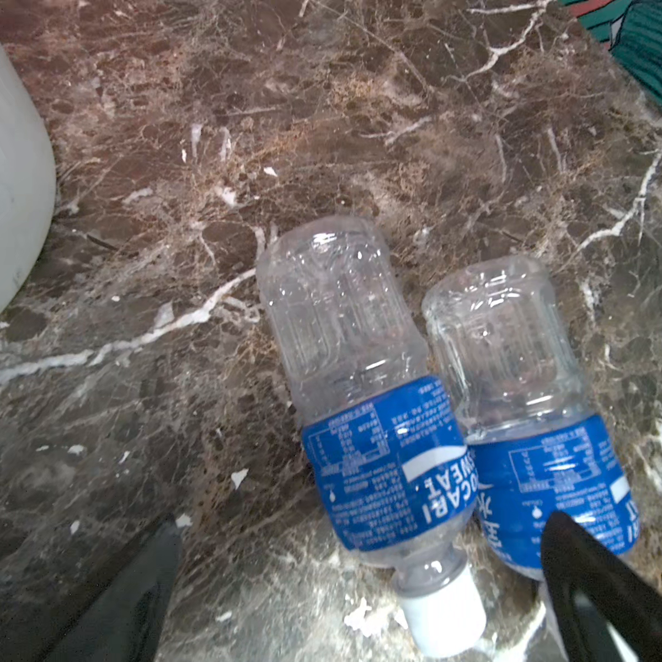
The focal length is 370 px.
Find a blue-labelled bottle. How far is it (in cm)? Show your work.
Location: (388, 453)
Opposite edges: (311, 465), (452, 412)
Size in pixels = √((452 - 311)² + (465 - 412)²) = 151 px
True size ≈ 5.8 cm
Distance = focal length · true size / size in pixels = 370 · 5.8 / 151 = 14.2 cm
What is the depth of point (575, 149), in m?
0.304
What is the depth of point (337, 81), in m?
0.267
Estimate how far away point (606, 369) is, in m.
0.242
